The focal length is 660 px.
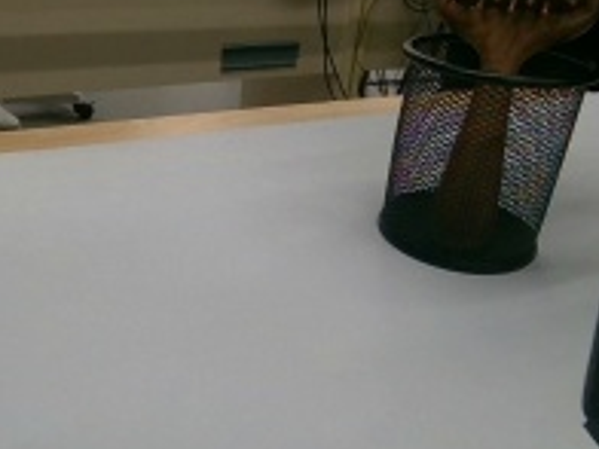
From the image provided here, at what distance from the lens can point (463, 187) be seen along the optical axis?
0.33 metres

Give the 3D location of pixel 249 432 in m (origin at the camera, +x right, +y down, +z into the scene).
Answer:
(-0.018, 0.071, 0.223)

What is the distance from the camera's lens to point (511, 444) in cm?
23.8

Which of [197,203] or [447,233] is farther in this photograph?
[197,203]

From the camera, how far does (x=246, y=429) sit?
0.736ft

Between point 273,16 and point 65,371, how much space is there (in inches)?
58.19

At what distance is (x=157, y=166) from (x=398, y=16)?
1.49m

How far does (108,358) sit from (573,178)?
348 mm

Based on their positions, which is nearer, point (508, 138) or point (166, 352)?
point (166, 352)

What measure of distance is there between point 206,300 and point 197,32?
1.35 meters

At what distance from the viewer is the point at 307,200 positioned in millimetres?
395

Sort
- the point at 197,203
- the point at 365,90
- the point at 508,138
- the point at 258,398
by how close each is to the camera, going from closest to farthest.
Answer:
the point at 258,398, the point at 508,138, the point at 197,203, the point at 365,90

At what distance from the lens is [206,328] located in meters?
0.27

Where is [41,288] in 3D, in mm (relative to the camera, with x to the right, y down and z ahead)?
(-115, 28, 280)

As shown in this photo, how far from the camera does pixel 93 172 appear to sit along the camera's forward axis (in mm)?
395

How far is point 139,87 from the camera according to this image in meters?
1.53

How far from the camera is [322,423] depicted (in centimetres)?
23.3

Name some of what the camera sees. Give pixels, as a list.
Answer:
- mesh cup [478,151]
